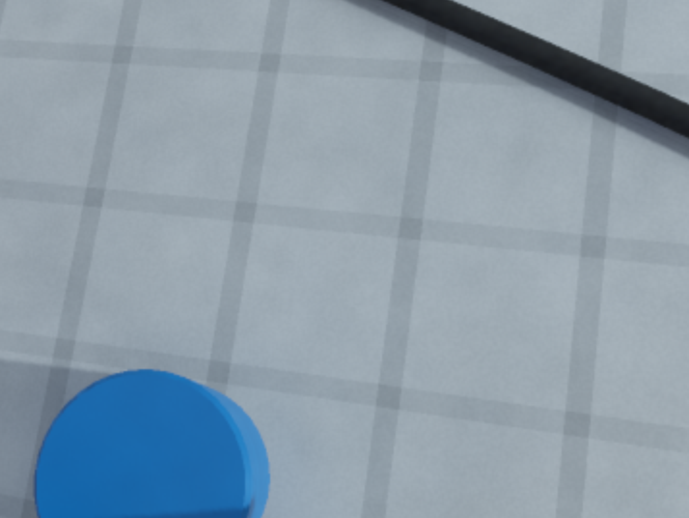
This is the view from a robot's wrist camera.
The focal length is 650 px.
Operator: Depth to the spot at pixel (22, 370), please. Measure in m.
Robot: 0.157 meters
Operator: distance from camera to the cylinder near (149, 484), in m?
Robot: 0.120 meters
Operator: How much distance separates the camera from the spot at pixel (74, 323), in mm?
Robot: 161 millimeters
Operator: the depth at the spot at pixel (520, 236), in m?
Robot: 0.167 meters
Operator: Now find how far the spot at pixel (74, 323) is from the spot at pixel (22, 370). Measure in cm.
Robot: 1.9 centimeters
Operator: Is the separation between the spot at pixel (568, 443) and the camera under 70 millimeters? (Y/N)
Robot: N
